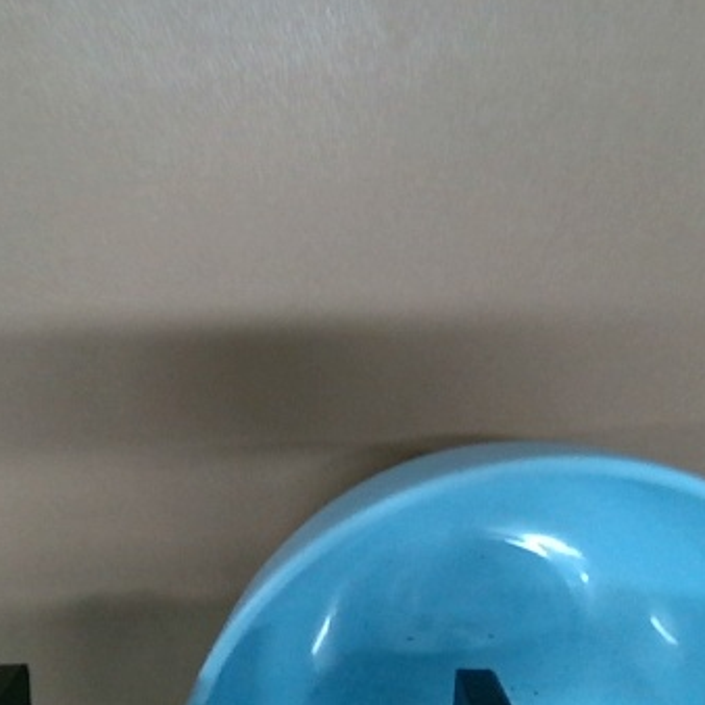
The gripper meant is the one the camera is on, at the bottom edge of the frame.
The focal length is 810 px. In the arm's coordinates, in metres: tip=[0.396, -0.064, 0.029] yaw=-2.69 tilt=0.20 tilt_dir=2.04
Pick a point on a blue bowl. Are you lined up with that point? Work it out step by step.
Blue bowl: pixel (674, 645)
Where the gripper would land: (244, 688)
Offset right in the picture ≈ 0.095 m
Offset up in the picture ≈ -0.002 m
Picture right, in the arm's axes = (cos(yaw), sin(yaw)) = (cos(-2.69), sin(-2.69)) = (-0.900, -0.436)
Picture up, in the arm's axes = (-sin(yaw), cos(yaw)) = (0.436, -0.900)
Move = offset right * picture right + offset up * picture up = 0.095 * (-0.900, -0.436) + (-0.002) * (0.436, -0.900) = (-0.086, -0.040) m
Goal = tip + move = (0.396, -0.064) + (-0.086, -0.040) = (0.310, -0.104) m
Distance to move = sqrt((-0.086)^2 + (-0.040)^2) = 0.095 m
Lined up (within 0.02 m)? 0.095 >= 0.02, so no
